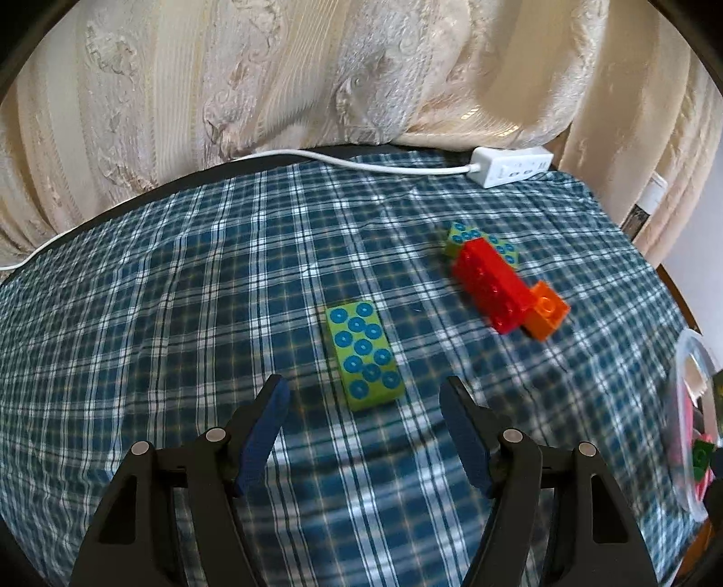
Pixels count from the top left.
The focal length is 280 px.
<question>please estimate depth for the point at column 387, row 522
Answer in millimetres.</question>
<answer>107 millimetres</answer>
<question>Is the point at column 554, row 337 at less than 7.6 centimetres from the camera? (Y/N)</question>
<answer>N</answer>
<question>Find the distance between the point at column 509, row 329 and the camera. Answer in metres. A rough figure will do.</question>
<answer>0.17 metres</answer>
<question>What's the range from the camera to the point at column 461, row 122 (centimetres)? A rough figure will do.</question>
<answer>29 centimetres</answer>
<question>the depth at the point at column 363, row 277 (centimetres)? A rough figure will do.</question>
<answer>20 centimetres</answer>
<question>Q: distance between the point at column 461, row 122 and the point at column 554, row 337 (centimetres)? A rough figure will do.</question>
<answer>29 centimetres</answer>
